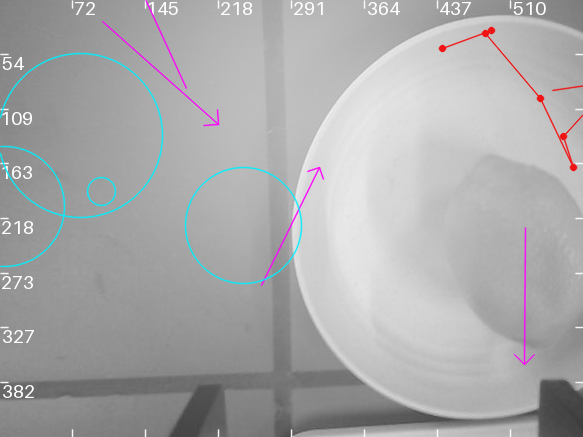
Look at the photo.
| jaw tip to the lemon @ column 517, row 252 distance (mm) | 94 |
